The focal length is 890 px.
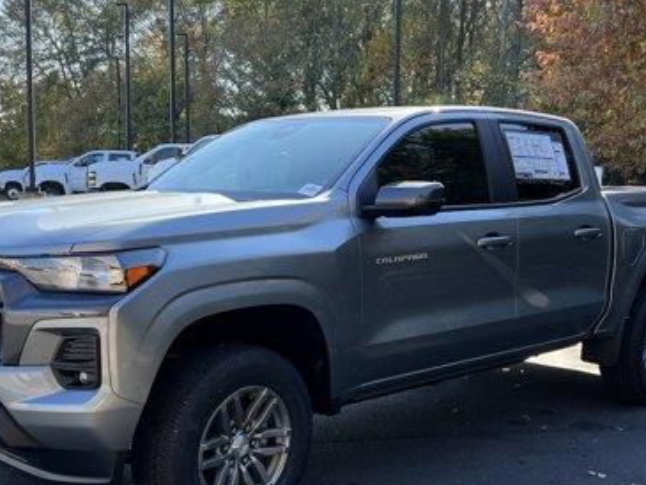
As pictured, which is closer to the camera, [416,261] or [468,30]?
[416,261]

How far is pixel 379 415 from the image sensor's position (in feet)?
19.3

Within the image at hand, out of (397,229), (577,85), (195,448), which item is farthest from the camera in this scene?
(577,85)

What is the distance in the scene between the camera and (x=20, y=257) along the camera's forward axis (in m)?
3.41

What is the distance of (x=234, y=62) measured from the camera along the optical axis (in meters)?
41.7

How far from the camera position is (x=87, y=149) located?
52.4 meters

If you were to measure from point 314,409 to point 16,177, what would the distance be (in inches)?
1412

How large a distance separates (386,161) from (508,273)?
42.2 inches

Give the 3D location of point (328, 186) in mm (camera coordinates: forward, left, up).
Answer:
(4251, -24, 265)

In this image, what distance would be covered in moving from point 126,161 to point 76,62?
27.5 metres

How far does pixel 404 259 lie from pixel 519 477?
139cm

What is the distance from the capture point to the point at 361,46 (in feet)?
136

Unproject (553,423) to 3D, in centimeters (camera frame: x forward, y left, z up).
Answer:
(577, -149, -117)

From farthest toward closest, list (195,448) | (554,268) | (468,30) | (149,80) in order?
(149,80), (468,30), (554,268), (195,448)

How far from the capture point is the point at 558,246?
532cm

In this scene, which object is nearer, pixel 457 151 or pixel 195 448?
pixel 195 448

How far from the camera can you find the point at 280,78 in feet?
135

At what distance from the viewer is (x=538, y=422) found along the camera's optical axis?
5806 millimetres

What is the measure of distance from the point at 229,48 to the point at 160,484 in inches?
1552

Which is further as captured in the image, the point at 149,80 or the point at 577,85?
the point at 149,80

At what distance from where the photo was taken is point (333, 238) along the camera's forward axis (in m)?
4.08

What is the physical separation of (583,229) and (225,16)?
4523 centimetres

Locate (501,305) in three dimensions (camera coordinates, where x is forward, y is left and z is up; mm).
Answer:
(4969, -992, -350)
